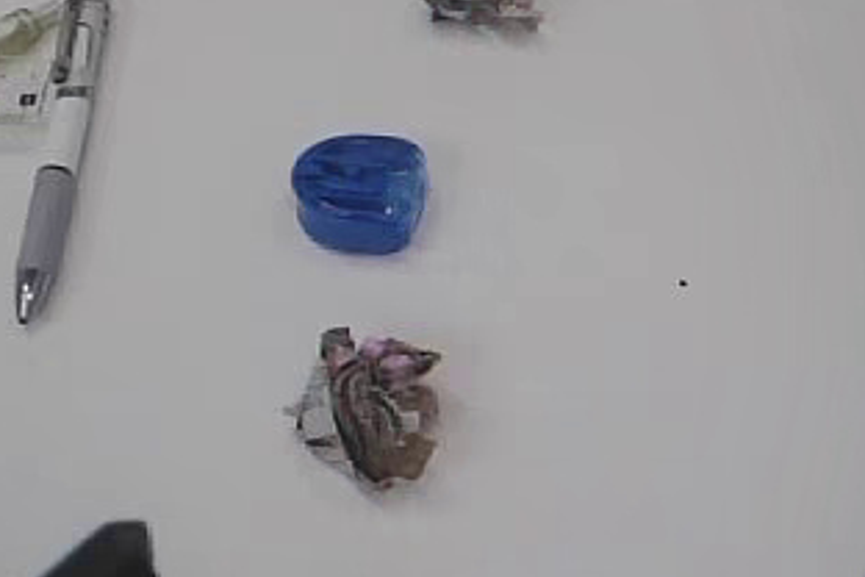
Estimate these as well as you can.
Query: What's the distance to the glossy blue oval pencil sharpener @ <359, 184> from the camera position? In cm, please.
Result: 41.9cm
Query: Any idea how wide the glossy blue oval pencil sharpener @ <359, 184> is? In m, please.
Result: 0.039m
